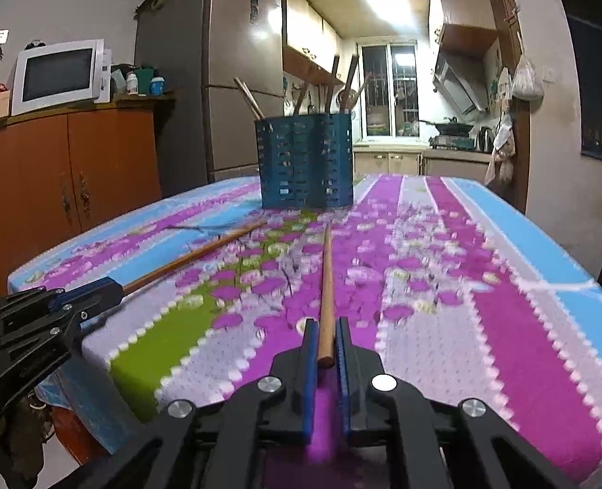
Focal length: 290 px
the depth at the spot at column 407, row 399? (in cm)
It's about 6.6 cm away.
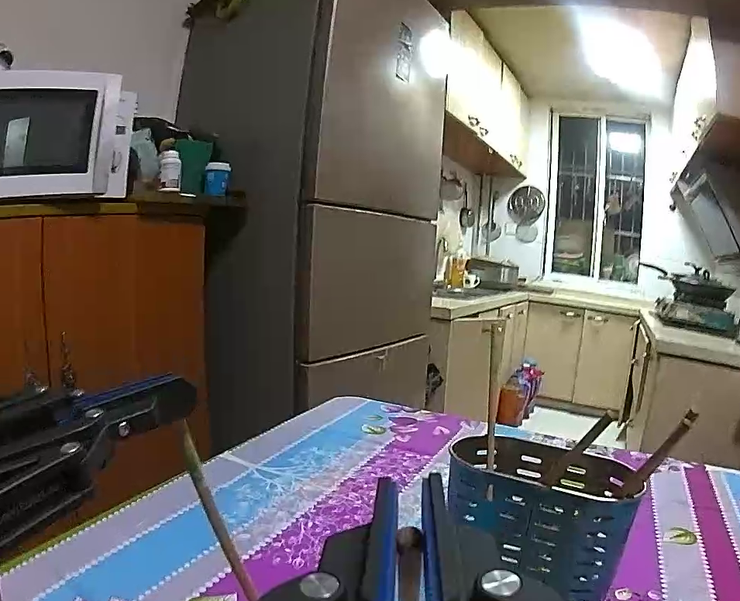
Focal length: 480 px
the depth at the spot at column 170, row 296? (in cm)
It's about 99.0 cm away.
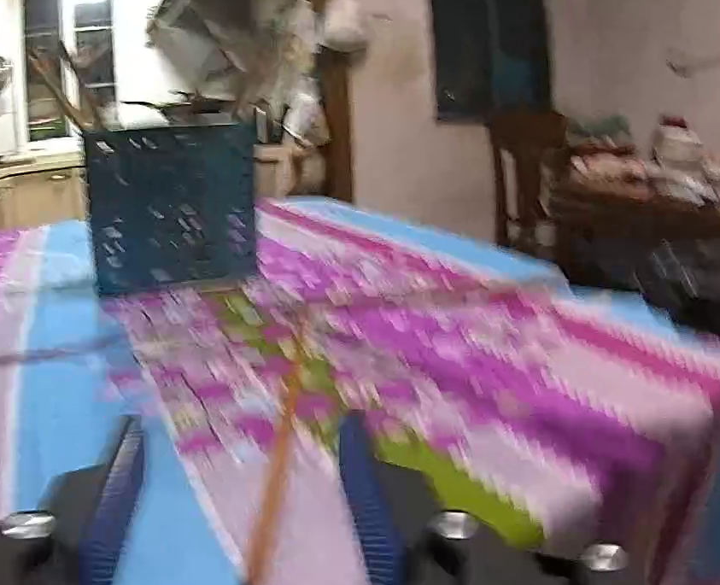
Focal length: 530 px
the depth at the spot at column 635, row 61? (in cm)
It's about 200.0 cm away.
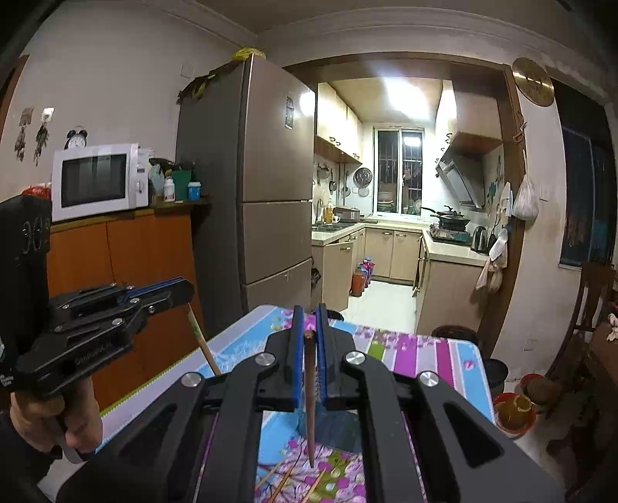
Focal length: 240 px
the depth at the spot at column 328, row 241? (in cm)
It's about 193.1 cm away.
